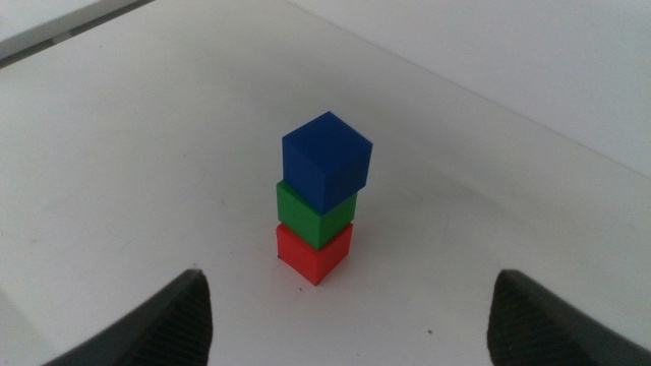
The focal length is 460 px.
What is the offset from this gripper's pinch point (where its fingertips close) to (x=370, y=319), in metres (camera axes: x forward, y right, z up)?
(0.293, 0.034, -0.091)

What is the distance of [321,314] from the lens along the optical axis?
16.23 inches

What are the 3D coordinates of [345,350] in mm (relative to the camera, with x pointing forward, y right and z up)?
(394, 17, -143)

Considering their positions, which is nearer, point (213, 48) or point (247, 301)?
point (247, 301)

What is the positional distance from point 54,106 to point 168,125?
5.63 inches

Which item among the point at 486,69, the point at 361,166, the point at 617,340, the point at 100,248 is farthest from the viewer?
the point at 486,69

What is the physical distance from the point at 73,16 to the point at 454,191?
617 mm

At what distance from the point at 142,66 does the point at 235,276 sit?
34.2cm

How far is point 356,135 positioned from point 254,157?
213mm

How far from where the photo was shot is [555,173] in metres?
0.540

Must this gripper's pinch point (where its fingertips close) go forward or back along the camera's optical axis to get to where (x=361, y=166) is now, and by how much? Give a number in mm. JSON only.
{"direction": "forward", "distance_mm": 225}

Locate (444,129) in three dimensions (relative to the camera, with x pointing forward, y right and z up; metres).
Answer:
(0.576, 0.148, 0.066)

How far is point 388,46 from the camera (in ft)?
2.221

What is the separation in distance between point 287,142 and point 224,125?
242 millimetres

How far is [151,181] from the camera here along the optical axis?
0.495 metres

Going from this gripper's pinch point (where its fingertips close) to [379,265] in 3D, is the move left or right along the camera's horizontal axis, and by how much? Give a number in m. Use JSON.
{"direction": "right", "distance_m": 0.046}

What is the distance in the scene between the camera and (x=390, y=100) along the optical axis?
604 millimetres

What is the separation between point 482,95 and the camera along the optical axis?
0.619 meters

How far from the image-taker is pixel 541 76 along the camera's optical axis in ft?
1.798

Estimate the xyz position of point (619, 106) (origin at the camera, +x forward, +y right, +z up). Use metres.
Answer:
(0.510, 0.324, 0.084)

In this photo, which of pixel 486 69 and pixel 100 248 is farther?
pixel 486 69

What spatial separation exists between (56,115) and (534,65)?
56.9cm

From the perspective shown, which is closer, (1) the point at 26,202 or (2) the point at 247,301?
(2) the point at 247,301

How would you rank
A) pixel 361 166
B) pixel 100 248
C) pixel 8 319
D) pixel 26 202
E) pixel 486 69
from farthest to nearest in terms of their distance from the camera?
pixel 486 69
pixel 26 202
pixel 100 248
pixel 8 319
pixel 361 166

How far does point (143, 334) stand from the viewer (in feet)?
0.272

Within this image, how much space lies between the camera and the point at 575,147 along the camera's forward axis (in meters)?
0.568

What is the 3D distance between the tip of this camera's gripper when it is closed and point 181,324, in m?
0.043
